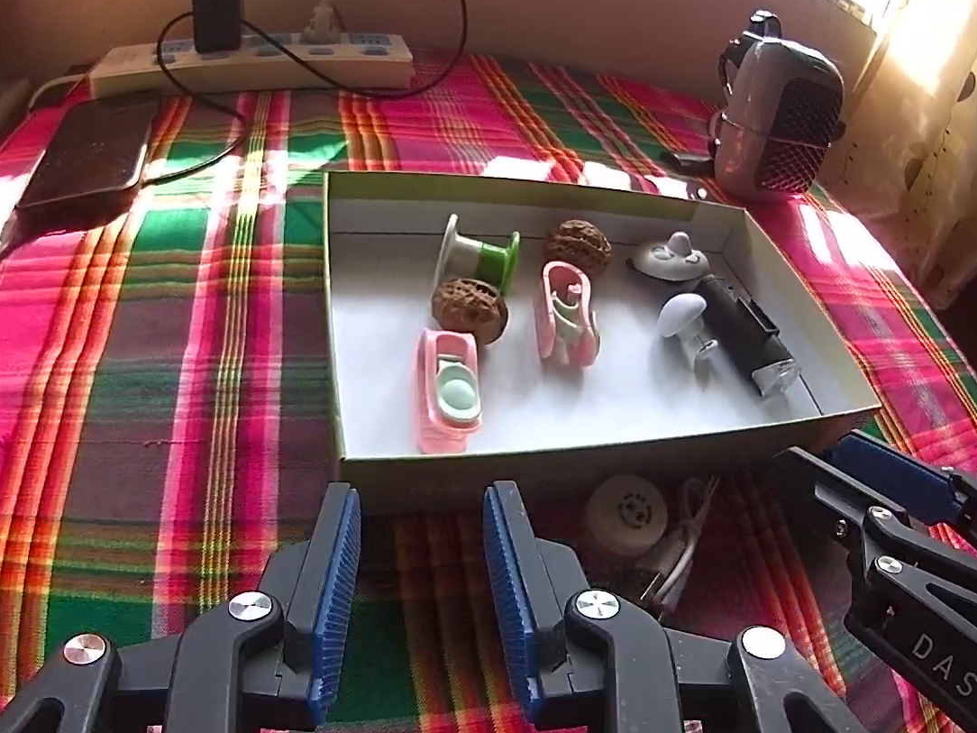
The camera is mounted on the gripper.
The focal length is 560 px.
### After turning the image 90 degrees counterclockwise, is the power strip above or below the white mushroom-shaped knob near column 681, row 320?
Below.

### If the aim is to nudge the pink clip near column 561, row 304 so it ends up further from the power strip, should the gripper contact the pink clip on its right or left side from the camera's perspective?
Left.

### Considering only the power strip and the white mushroom-shaped knob, is the power strip in the foreground or the background?
The background.

### Someone facing the camera is told to glance toward the white mushroom-shaped knob. With 12 o'clock straight ahead, should they glance nearer 3 o'clock or 9 o'clock?
9 o'clock.

